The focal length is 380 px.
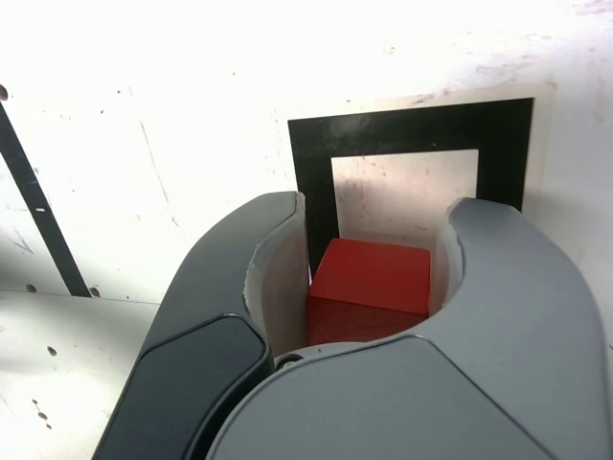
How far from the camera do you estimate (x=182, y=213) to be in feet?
0.69

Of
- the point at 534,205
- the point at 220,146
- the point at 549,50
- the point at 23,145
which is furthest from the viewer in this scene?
the point at 23,145

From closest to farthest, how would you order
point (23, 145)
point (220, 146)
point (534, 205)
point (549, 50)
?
point (549, 50), point (534, 205), point (220, 146), point (23, 145)

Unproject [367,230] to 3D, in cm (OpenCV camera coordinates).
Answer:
(3.1, 0.0, 18.1)

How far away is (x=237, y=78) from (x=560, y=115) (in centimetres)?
13.1

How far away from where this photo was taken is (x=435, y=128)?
15.2 cm

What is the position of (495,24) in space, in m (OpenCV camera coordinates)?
(0.068, -0.073, 0.131)

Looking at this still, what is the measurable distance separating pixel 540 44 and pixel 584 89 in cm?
2.3

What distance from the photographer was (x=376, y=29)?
0.14 m

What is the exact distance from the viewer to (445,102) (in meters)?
0.15

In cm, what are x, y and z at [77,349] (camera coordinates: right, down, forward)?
(-18.6, 9.8, 30.4)

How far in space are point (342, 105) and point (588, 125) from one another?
92 millimetres

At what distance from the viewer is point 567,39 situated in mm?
128

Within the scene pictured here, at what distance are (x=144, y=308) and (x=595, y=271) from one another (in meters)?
0.26

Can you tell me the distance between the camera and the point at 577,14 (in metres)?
0.12

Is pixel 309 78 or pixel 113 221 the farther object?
pixel 113 221

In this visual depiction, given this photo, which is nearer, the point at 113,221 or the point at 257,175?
the point at 257,175

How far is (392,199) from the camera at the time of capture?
17.1 cm

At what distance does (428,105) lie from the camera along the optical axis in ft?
0.49

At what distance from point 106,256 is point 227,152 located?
122 millimetres

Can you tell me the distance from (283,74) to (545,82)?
101 mm

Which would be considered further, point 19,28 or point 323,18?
point 19,28

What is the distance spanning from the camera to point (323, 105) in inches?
6.34
